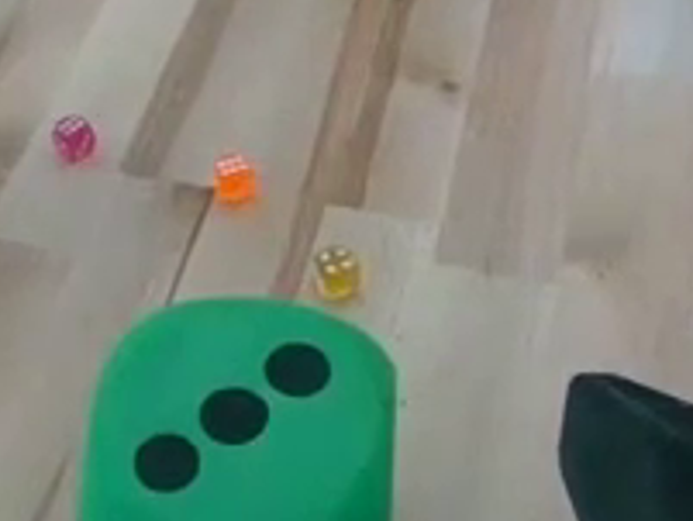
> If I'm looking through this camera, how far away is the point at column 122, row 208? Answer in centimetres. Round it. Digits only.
44
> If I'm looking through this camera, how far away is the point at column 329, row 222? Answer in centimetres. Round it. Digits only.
44
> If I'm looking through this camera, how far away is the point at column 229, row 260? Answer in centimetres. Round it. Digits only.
42
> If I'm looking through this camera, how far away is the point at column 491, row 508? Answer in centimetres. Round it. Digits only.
36
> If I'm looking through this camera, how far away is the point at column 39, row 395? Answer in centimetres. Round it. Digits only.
38
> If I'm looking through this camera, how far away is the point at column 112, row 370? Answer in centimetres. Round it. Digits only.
30
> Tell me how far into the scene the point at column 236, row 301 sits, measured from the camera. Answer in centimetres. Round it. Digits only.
31
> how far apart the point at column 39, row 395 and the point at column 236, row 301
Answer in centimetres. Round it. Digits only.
11
